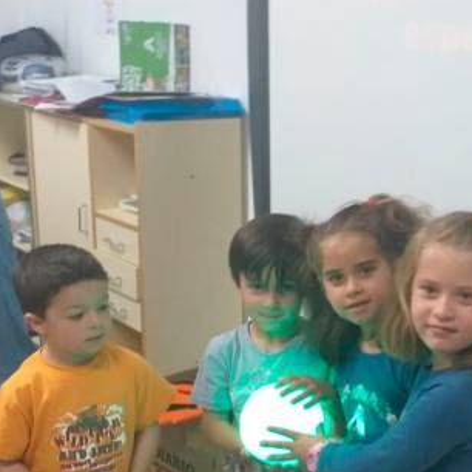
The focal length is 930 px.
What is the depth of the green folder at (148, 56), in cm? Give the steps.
Endpoints: (145, 21), (145, 91)
True span: about 24.6 cm
Span in the image = 91 - 21 = 70 px
Distance from the camera = focal length * true span / span in the image = 930 * 24.6 / 70 = 326.8 cm
